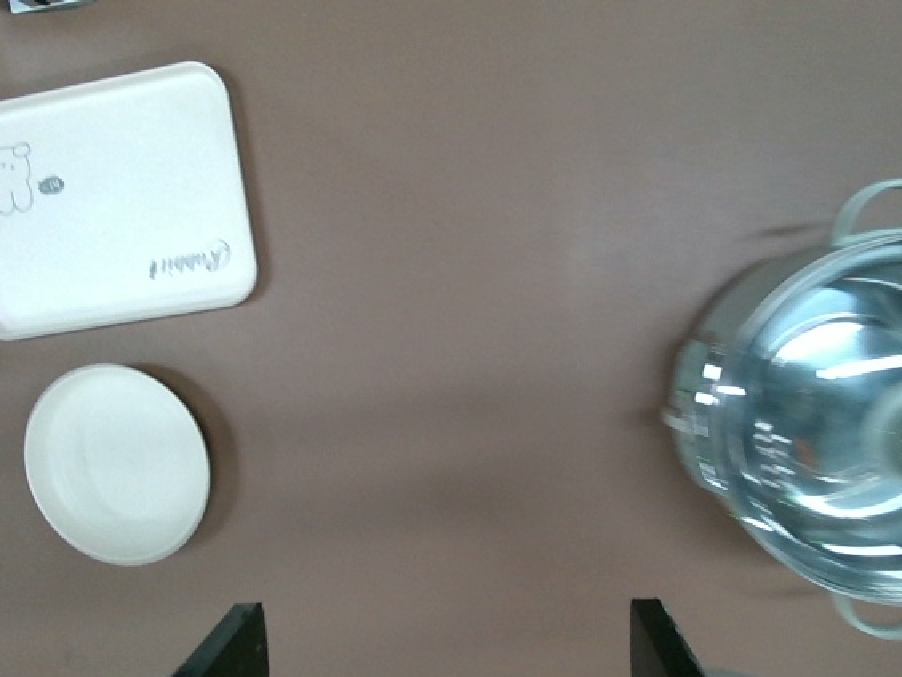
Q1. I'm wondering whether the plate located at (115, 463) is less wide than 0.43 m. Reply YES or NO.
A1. YES

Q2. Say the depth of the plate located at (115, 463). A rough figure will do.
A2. 62 cm

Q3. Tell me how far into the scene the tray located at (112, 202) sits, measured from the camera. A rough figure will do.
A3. 58 cm

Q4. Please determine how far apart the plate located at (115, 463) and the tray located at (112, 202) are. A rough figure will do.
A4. 26 cm

